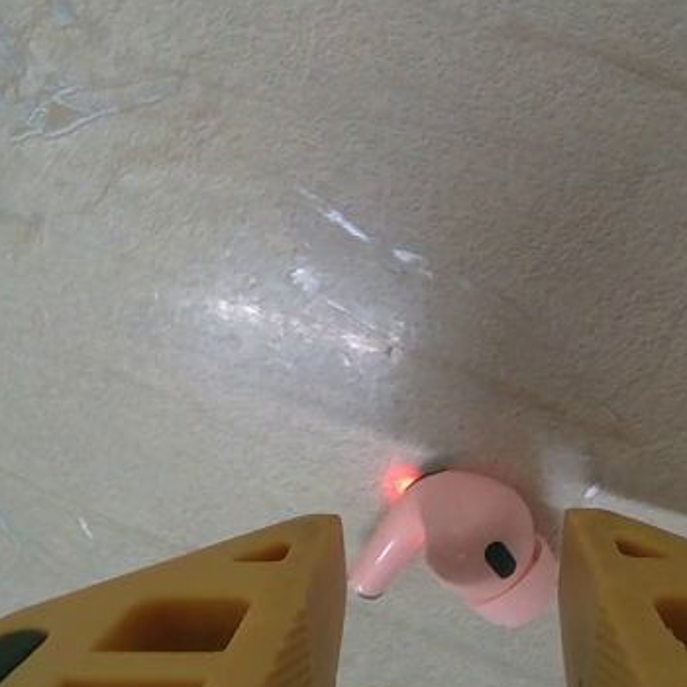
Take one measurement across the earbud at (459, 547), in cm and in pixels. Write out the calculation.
Physical size ≈ 1.6 cm
Edge pixels: (451, 589), (474, 473)
Size in pixels = √((474 − 451)² + (589 − 473)²) = 118 px
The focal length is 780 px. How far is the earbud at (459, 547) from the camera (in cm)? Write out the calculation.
Depth = focal length × physical size ÷ size in pixels = 780 × 1.6 ÷ 118 = 10.6 cm
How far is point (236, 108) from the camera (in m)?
0.10
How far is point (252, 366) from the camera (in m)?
0.12
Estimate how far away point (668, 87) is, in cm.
8.5
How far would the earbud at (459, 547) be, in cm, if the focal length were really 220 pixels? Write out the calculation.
Depth = focal length × physical size ÷ size in pixels = 220 × 1.6 ÷ 118 = 3.0 cm
